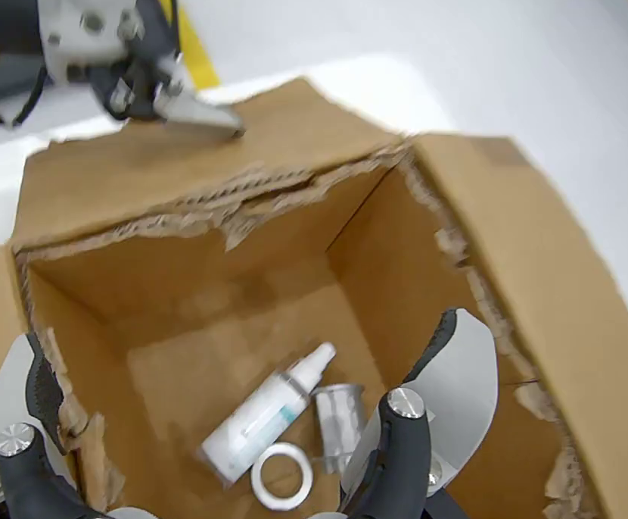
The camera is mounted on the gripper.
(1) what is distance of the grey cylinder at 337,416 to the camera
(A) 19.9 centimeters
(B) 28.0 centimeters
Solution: B
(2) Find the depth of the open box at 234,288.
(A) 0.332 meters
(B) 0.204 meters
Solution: A
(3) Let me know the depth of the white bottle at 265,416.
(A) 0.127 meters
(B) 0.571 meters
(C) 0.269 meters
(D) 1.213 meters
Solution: C
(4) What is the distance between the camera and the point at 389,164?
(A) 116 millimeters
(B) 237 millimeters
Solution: B
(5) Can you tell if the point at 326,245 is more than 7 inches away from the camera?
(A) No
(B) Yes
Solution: B
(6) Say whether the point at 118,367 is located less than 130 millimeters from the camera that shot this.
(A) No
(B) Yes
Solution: A
